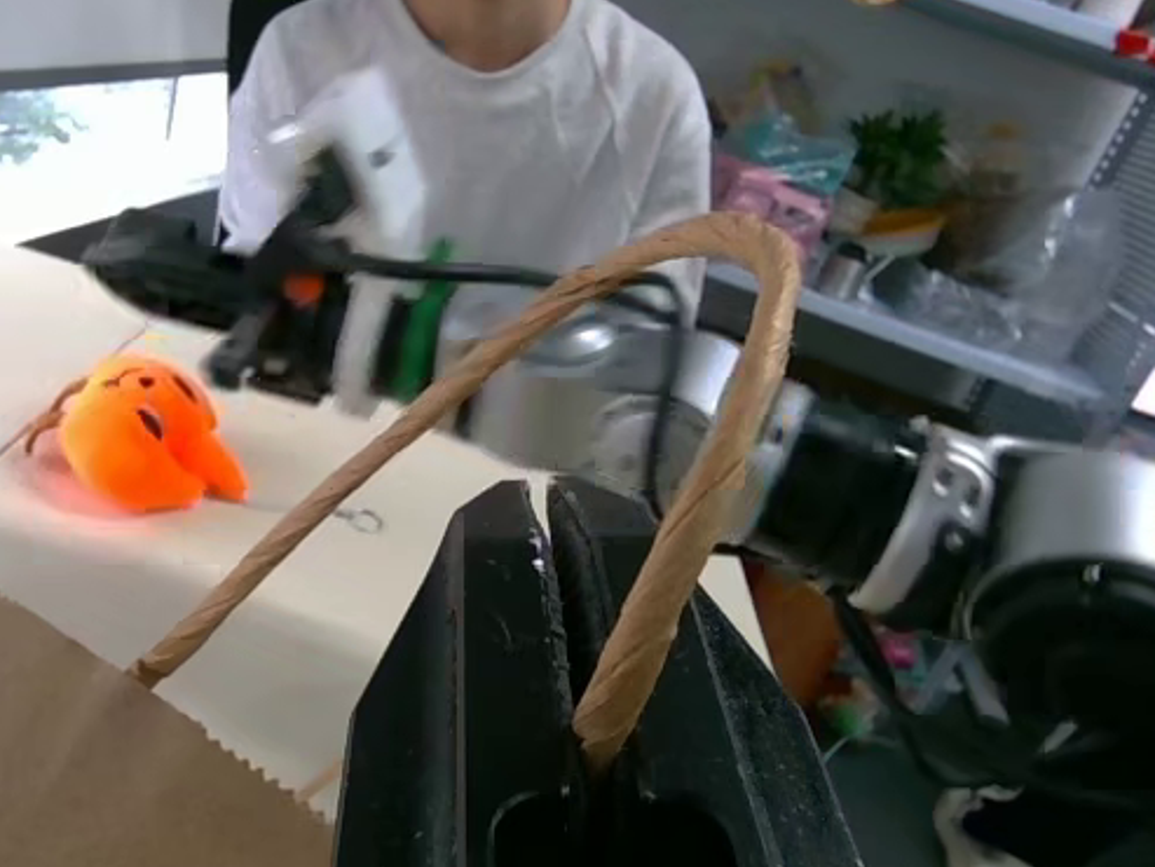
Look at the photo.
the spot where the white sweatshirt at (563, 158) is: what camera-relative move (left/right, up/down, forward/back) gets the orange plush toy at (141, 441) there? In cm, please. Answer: 24.6 cm right, 26.2 cm up, 42.0 cm forward
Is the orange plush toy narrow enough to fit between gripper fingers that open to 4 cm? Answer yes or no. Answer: no
